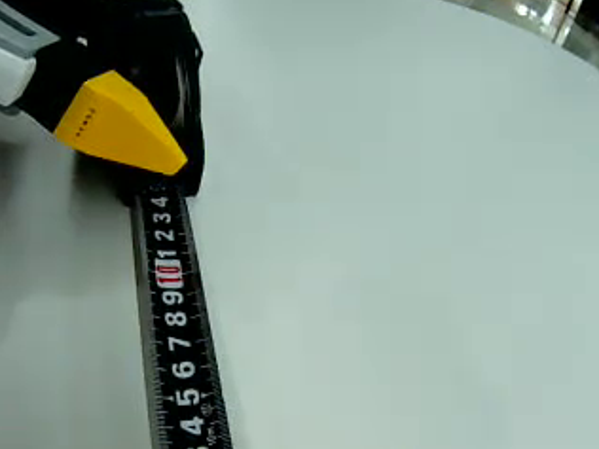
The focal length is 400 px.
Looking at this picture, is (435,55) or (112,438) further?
(435,55)

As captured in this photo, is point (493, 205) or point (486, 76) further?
point (486, 76)

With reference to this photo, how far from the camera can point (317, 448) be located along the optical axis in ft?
0.41

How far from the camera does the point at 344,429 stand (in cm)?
13.2

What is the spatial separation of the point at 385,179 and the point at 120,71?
141mm

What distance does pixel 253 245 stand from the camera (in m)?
0.17

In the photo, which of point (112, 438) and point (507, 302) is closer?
point (112, 438)

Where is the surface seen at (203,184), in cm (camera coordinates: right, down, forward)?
(-4.6, -2.0, 19.3)

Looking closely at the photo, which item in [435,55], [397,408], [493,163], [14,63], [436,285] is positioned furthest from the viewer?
[435,55]

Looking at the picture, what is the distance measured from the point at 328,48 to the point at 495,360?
0.823ft

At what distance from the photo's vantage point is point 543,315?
182mm

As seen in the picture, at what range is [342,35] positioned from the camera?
1.066 feet

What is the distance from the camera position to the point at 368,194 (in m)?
0.21

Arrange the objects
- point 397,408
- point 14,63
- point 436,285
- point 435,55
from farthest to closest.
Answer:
point 435,55
point 436,285
point 397,408
point 14,63

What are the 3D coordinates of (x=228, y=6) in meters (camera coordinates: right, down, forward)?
(-0.056, -0.220, 0.353)

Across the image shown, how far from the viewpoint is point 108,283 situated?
0.502 ft

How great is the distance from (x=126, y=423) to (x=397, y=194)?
0.552ft

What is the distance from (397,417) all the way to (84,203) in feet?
0.56

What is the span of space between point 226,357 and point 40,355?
7.6 centimetres

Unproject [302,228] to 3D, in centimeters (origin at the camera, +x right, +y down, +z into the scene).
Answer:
(0.1, 0.2, 18.5)

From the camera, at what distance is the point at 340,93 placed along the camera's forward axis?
0.849 ft

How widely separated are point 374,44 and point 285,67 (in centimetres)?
10.2

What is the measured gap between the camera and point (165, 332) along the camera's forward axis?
0.12 meters
